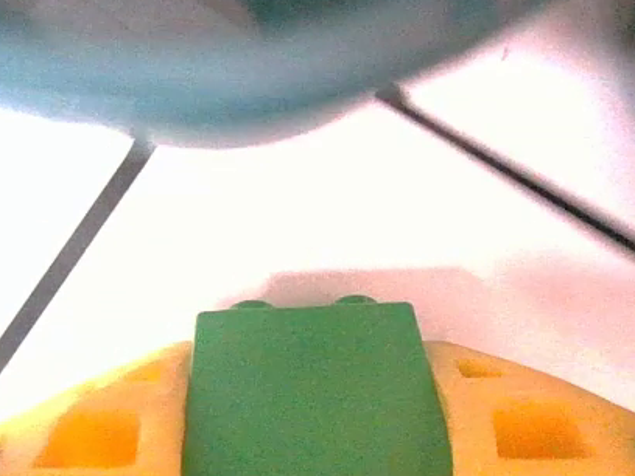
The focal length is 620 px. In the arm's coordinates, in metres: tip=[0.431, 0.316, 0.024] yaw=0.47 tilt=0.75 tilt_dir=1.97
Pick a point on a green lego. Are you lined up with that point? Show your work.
Green lego: pixel (315, 428)
Where the gripper would land if lowered vertically: (310, 381)
Gap right in the picture ≈ -0.001 m
Gap up in the picture ≈ -0.004 m
Picture right, in the arm's axes = (cos(yaw), sin(yaw)) = (cos(0.47), sin(0.47)) = (0.892, 0.453)
Picture up, in the arm's axes = (-sin(yaw), cos(yaw)) = (-0.453, 0.892)
Move = gap right · picture right + gap up · picture up = -0.001 · (0.892, 0.453) + (-0.004) · (-0.453, 0.892) = (0.001, -0.004) m
Goal = tip + move = (0.431, 0.316) + (0.001, -0.004) = (0.432, 0.312) m
Distance to move = √(0.001² + (-0.004)²) = 0.004 m
Lined up (within 0.02 m)? 0.004 < 0.02, so yes
